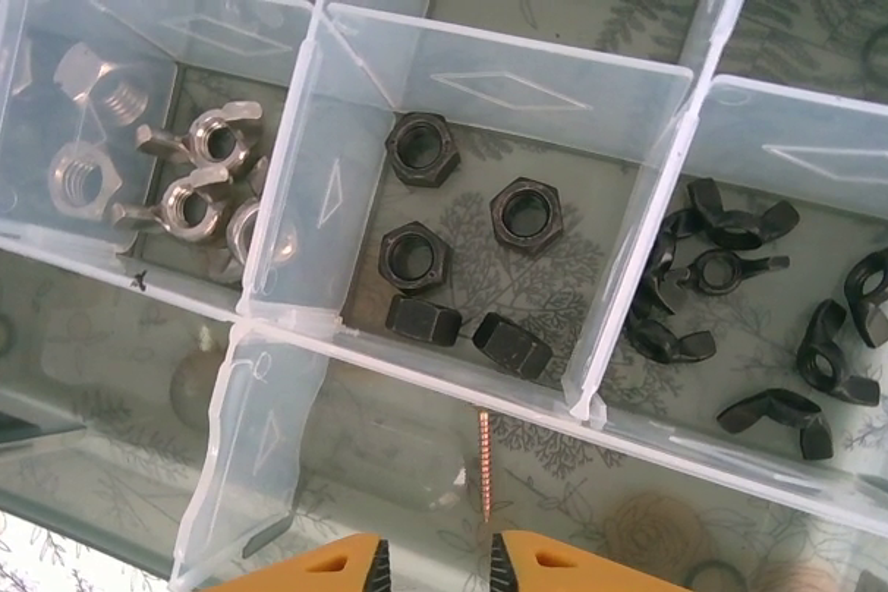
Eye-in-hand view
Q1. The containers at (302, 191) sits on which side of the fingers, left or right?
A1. left

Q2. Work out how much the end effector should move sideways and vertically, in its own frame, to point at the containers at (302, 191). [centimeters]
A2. 3.0 centimeters to the left, 4.7 centimeters up

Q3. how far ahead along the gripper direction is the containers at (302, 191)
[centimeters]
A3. approximately 6.0 centimeters

